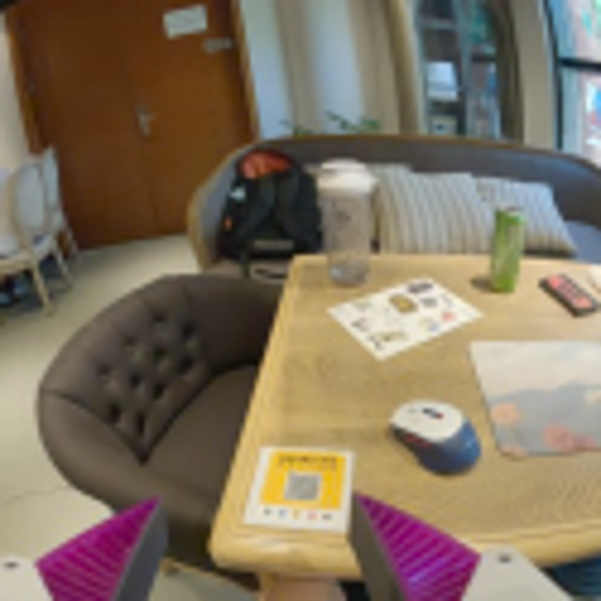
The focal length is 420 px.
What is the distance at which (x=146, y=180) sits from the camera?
10.593 ft

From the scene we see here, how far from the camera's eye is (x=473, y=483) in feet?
1.272

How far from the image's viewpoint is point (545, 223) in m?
1.380

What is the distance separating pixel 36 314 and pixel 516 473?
109.63 inches

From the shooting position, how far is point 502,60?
244.8cm

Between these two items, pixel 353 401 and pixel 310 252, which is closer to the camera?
pixel 353 401

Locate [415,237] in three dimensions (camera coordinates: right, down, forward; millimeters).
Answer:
(397, -217, 1395)

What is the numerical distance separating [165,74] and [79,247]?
171.9 centimetres

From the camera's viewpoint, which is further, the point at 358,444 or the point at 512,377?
the point at 512,377

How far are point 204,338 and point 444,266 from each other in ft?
1.872

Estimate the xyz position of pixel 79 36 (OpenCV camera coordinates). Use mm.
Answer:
(-1718, -2282, 2612)

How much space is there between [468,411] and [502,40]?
309.3 centimetres

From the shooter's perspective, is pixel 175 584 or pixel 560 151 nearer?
pixel 175 584

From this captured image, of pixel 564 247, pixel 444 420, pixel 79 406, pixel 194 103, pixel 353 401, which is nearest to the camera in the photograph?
pixel 444 420

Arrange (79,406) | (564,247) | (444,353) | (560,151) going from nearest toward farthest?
1. (444,353)
2. (79,406)
3. (564,247)
4. (560,151)

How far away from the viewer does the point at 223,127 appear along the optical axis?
309.7 centimetres

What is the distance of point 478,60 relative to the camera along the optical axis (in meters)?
2.499

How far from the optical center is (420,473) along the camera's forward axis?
40.7 centimetres

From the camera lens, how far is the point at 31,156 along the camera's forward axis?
2934 mm

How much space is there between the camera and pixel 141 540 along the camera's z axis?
109 millimetres

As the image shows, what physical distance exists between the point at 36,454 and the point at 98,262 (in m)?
2.015

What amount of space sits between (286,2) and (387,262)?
9.136 ft

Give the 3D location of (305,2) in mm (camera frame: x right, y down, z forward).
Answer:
(119, -2194, 2500)
